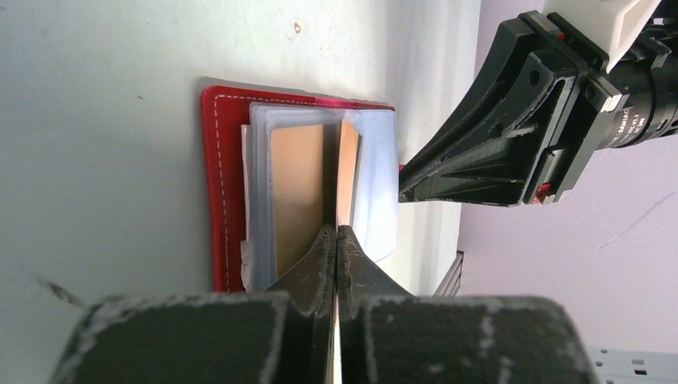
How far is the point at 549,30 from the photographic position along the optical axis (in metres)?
0.17

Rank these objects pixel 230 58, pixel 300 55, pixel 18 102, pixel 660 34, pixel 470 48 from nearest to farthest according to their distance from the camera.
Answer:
pixel 18 102 → pixel 230 58 → pixel 300 55 → pixel 660 34 → pixel 470 48

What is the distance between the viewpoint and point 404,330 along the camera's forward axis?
0.105 ft

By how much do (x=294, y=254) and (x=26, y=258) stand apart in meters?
0.08

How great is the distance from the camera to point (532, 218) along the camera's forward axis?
2.066 ft

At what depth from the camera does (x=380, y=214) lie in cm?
20.3

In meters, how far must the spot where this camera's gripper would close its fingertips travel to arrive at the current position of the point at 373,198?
0.05

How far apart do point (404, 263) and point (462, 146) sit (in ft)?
0.49

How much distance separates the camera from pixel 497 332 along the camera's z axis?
3.2 cm

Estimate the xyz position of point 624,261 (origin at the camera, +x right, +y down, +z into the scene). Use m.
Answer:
(0.479, 0.115, 0.575)

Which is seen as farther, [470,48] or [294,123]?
[470,48]

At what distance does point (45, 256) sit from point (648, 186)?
0.73 meters

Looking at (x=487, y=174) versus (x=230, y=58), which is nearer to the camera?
(x=230, y=58)

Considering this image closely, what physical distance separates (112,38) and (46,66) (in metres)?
0.01

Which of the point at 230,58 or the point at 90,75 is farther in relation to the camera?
the point at 230,58

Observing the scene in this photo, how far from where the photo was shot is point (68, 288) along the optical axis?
75 mm

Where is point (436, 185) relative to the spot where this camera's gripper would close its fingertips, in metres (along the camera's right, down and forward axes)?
(0.065, -0.023, 0.078)

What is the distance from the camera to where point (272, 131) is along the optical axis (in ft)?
0.38

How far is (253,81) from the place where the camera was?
11.8 centimetres

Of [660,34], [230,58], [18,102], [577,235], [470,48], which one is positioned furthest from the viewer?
[577,235]

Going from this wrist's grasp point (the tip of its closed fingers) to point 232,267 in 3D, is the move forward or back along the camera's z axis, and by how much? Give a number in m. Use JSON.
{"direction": "back", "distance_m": 0.037}

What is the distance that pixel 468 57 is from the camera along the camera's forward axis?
51.8 centimetres

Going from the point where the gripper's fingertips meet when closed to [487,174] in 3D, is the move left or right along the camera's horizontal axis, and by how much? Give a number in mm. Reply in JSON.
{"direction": "right", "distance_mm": 94}

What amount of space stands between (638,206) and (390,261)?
20.71 inches

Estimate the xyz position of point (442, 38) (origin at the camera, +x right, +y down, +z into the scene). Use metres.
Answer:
(0.106, -0.160, 0.355)

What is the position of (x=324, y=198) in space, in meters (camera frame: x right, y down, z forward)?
(-0.007, 0.002, 0.147)

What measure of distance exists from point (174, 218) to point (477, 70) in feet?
2.10
